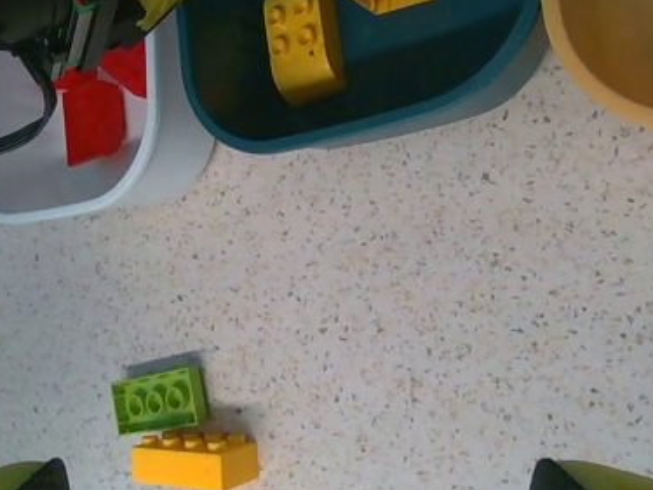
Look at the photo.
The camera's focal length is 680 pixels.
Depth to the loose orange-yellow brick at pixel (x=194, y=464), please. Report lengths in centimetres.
34.6cm.

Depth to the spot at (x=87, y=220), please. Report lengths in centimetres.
43.8cm.

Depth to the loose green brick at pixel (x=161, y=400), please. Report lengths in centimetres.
38.4cm.

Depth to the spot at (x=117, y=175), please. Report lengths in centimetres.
41.7cm.

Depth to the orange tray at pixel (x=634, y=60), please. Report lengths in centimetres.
27.3cm.

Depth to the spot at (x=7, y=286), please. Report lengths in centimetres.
47.9cm.

